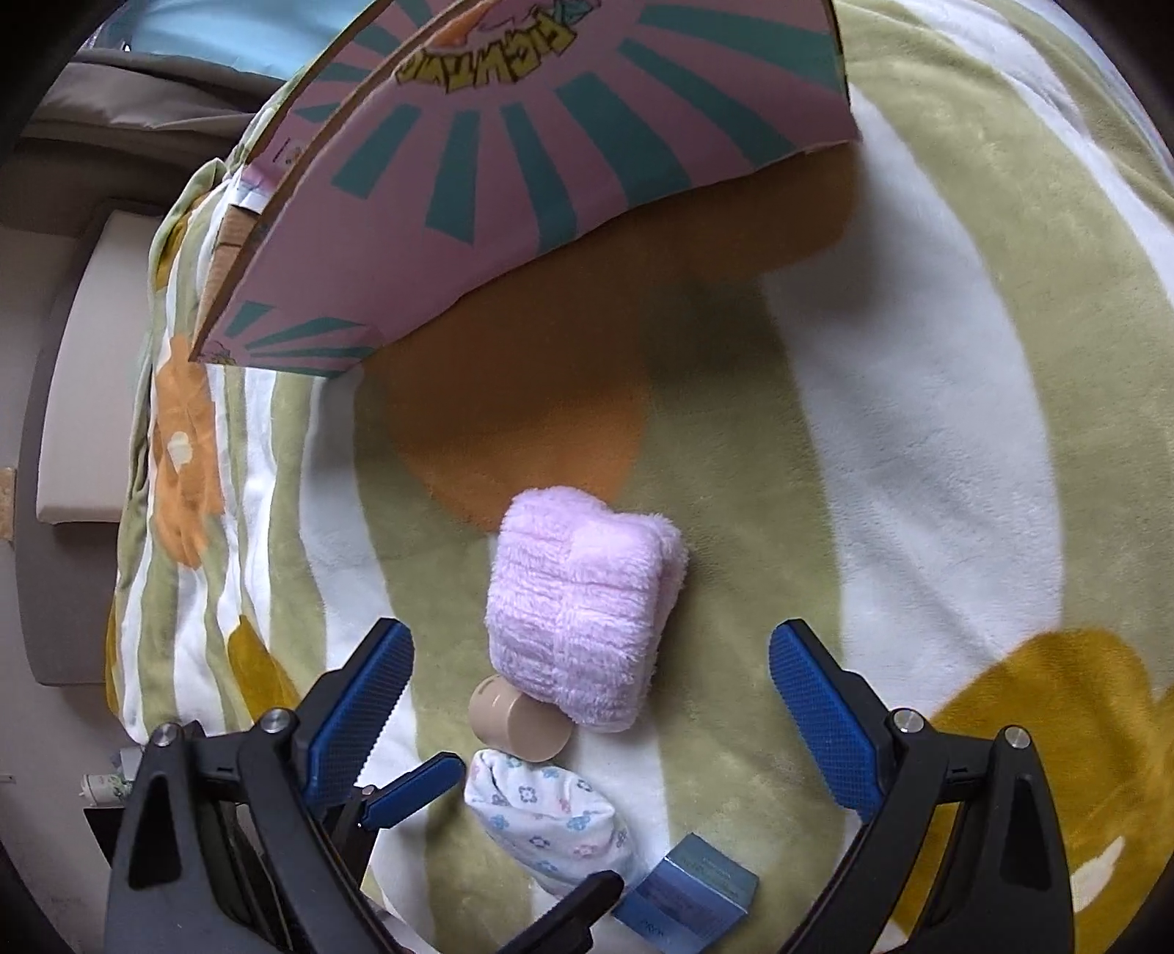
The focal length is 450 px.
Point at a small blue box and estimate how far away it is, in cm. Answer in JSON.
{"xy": [690, 875], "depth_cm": 10.6}
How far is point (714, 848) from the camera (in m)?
0.114
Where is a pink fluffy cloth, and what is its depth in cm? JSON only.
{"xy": [585, 584], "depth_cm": 11.1}
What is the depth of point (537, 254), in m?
0.147
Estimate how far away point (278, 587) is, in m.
0.243
